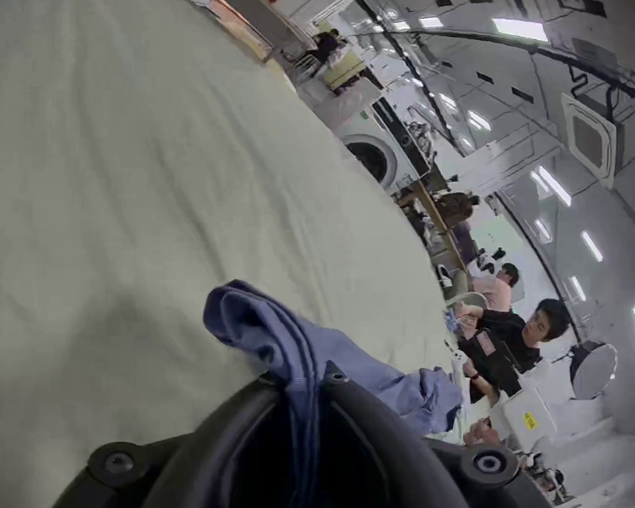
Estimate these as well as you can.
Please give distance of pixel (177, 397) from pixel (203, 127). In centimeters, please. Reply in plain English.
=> Taking depth into account, pixel (177, 397) and pixel (203, 127) are 30.5 cm apart.
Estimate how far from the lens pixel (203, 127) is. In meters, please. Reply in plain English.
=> The camera sees pixel (203, 127) at a depth of 0.278 m.
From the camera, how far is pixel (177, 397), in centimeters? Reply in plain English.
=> From the viewpoint of this photo, pixel (177, 397) is 13.6 cm away.
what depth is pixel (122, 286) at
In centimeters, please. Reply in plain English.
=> From the viewpoint of this photo, pixel (122, 286) is 13.7 cm away.
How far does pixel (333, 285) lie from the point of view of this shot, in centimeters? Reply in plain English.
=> Pixel (333, 285) has a depth from the camera of 36.4 cm.
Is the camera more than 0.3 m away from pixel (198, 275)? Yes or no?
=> no
